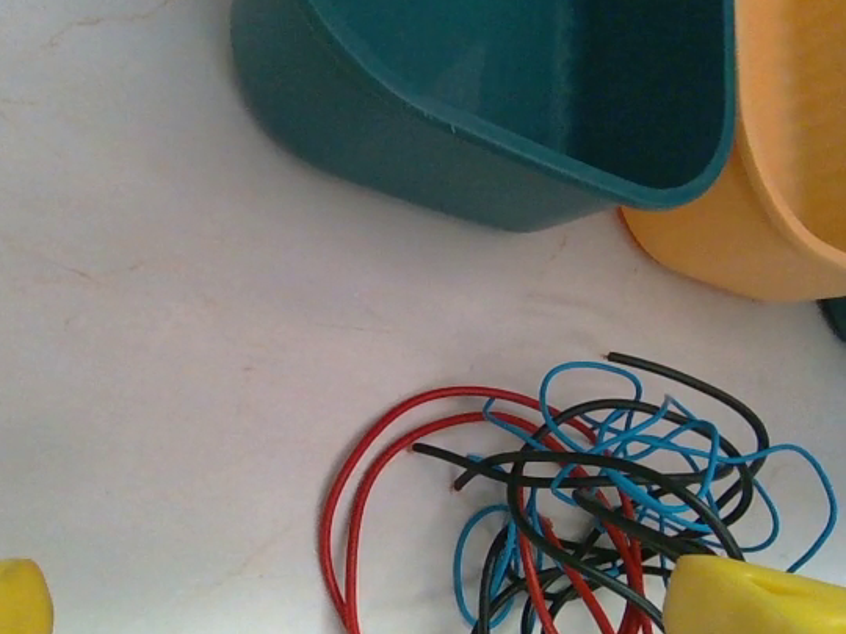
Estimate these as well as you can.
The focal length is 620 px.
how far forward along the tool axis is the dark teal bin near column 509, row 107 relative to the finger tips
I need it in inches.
Looks like 7.5 in.

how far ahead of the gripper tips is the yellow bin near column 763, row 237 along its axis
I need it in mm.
Still 147 mm.

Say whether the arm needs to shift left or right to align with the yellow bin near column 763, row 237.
right

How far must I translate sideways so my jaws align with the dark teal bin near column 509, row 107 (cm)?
That's 6.1 cm to the right.

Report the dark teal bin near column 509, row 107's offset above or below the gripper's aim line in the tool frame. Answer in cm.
It's 5.8 cm up in the gripper's frame.

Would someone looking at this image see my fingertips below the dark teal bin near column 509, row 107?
Yes.

